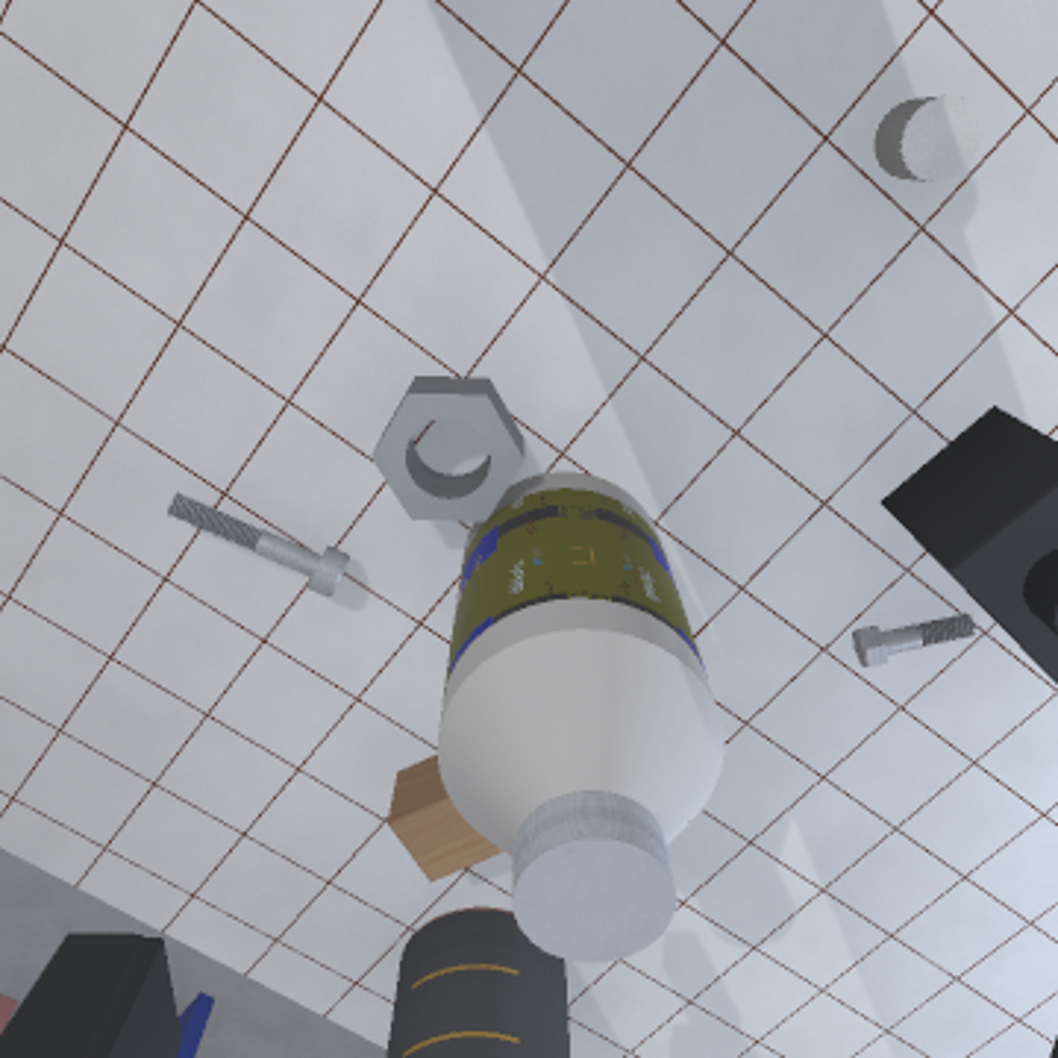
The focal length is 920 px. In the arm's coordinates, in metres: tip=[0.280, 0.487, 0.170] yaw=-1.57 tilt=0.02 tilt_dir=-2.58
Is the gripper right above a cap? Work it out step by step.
Cap: pixel (927, 139)
Going straight down, the gripper lands at: (554, 428)
Offset right in the image ~ 0.092 m
Offset up in the image ~ 0.082 m
Image right, in the arm's axes = (cos(yaw), sin(yaw)) = (cos(-1.57), sin(-1.57)) = (0.001, -1.000)
Image up, in the arm's axes = (-sin(yaw), cos(yaw)) = (1.000, 0.001)
Move = offset right * image right + offset up * image up = 0.092 * (0.001, -1.000) + 0.082 * (1.000, 0.001) = (0.082, -0.092) m
New position = tip + move = (0.280, 0.487) + (0.082, -0.092) = (0.362, 0.395) m
Distance to move = sqrt(0.082**2 + (-0.092)**2) = 0.123 m
Lined up (within 0.02 m)? 0.123 >= 0.02, so no
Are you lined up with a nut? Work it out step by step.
Nut: pixel (430, 483)
Going straight down, the gripper lands at: (554, 428)
Offset right in the image ~ -0.038 m
Offset up in the image ~ -0.014 m
Image right, in the arm's axes = (cos(yaw), sin(yaw)) = (cos(-1.57), sin(-1.57)) = (0.001, -1.000)
Image up, in the arm's axes = (-sin(yaw), cos(yaw)) = (1.000, 0.001)
Move = offset right * image right + offset up * image up = -0.038 * (0.001, -1.000) + (-0.014) * (1.000, 0.001) = (-0.014, 0.038) m
New position = tip + move = (0.280, 0.487) + (-0.014, 0.038) = (0.266, 0.525) m
Distance to move = sqrt((-0.014)**2 + 0.038**2) = 0.040 m
Lined up (within 0.02 m)? 0.040 >= 0.02, so no
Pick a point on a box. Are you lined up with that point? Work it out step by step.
Box: pixel (1027, 515)
Going straight down, the gripper lands at: (554, 428)
Offset right in the image ~ 0.121 m
Offset up in the image ~ -0.007 m
Image right, in the arm's axes = (cos(yaw), sin(yaw)) = (cos(-1.57), sin(-1.57)) = (0.001, -1.000)
Image up, in the arm's axes = (-sin(yaw), cos(yaw)) = (1.000, 0.001)
Move = offset right * image right + offset up * image up = 0.121 * (0.001, -1.000) + (-0.007) * (1.000, 0.001) = (-0.007, -0.121) m
New position = tip + move = (0.280, 0.487) + (-0.007, -0.121) = (0.273, 0.366) m
Distance to move = sqrt((-0.007)**2 + (-0.121)**2) = 0.121 m
Lined up (within 0.02 m)? 0.121 >= 0.02, so no
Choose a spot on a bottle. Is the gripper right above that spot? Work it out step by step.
Bottle: pixel (577, 712)
Going straight down, the gripper lands at: (554, 428)
Offset right in the image ~ 0.001 m
Offset up in the image ~ -0.025 m
Image right, in the arm's axes = (cos(yaw), sin(yaw)) = (cos(-1.57), sin(-1.57)) = (0.001, -1.000)
Image up, in the arm's axes = (-sin(yaw), cos(yaw)) = (1.000, 0.001)
Move = offset right * image right + offset up * image up = 0.001 * (0.001, -1.000) + (-0.025) * (1.000, 0.001) = (-0.025, -0.001) m
New position = tip + move = (0.280, 0.487) + (-0.025, -0.001) = (0.255, 0.486) m
Distance to move = sqrt((-0.025)**2 + (-0.001)**2) = 0.025 m
Lined up (within 0.02 m)? 0.025 >= 0.02, so no
